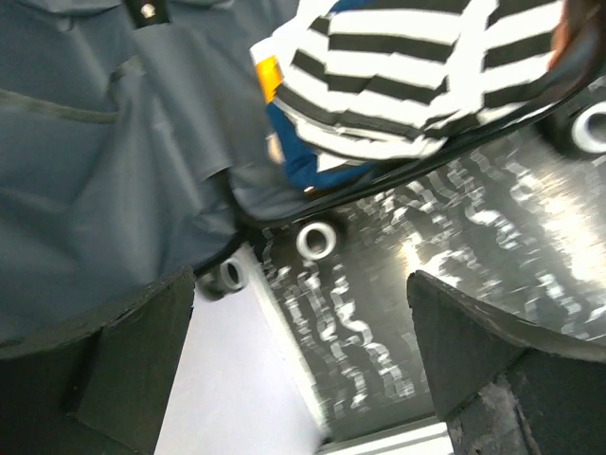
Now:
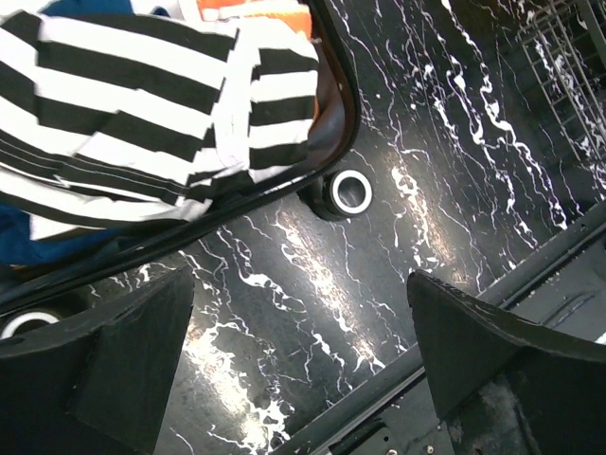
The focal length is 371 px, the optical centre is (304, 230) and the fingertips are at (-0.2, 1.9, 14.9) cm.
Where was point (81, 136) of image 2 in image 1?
[352, 95]
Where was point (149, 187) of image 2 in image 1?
[394, 131]
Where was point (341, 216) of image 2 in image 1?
[586, 156]
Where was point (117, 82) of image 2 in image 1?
[376, 52]
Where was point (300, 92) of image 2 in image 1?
[538, 30]
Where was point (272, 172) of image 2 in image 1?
[504, 111]
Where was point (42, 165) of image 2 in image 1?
[326, 120]
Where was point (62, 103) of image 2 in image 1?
[339, 76]
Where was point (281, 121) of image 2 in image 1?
[517, 60]
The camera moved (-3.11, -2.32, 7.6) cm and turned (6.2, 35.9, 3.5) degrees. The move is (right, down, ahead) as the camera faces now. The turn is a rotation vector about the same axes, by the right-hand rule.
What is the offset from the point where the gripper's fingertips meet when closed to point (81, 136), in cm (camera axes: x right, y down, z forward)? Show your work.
In image 1: (352, 95)
Lens distortion: small, but there's too little parallax to triangulate reliably
Estimated depth ≈ 25.4 cm
Right of the camera ≈ -15.5 cm
Down from the camera ≈ -6.6 cm
From the fingertips = (right, down, depth) - fingertips = (-15.5, -6.6, 25.4) - (-0.2, 1.9, 14.9) = (-15.3, -8.5, 10.5) cm
Between the fingers? no
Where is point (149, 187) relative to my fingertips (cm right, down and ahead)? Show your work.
In image 1: (394, 131)
Lens distortion: small
Without the rotation = (394, 131) rotated by (-6.2, -35.9, -3.5) degrees = (147, 172)
Shift in y = 172 - 187 = -15 px
Pixels from centre = 172 - 230 = -58 px
Depth = (focal length × move down - pixels from centre × move ahead) / shift = (371 × (-2.32) - (-58) × 7.6) / (-15) = (-860.72 - (-440.8)) / (-15) = -419.92 / (-15) = 28.0 cm
Right of the camera = (x - centre x) × depth / focal length = (149 - 304) × 28.0 / 371 = -11.7 cm
Down from the camera = (y - centre y) × depth / focal length = (187 - 230) × 28.0 / 371 = -3.2 cm
From the fingertips = (right, down, depth) - fingertips = (-11.7, -3.2, 28.0) - (-0.2, 1.9, 14.9) = (-11.5, -5.1, 13.1) cm
Between the fingers? no
